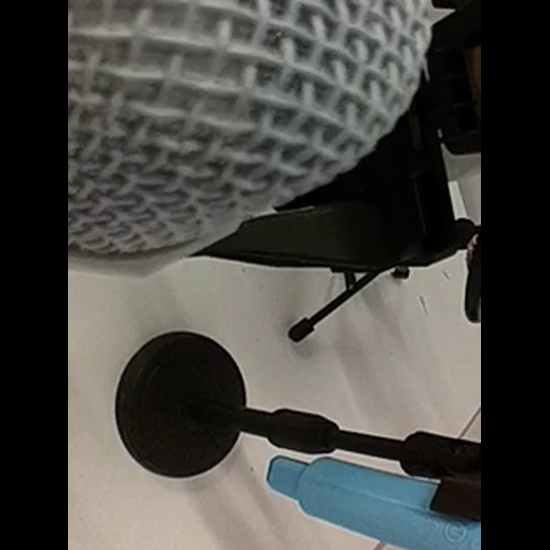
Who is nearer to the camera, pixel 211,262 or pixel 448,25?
pixel 448,25
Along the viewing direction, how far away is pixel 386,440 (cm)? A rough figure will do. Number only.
31
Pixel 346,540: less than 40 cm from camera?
no
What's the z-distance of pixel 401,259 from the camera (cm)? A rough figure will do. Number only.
18
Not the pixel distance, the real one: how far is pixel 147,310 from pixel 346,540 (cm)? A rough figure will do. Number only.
32
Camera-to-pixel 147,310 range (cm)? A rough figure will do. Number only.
43
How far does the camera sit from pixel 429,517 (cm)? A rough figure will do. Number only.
23
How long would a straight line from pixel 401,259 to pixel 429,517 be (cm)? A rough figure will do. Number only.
12
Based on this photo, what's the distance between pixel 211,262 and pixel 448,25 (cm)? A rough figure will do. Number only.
35
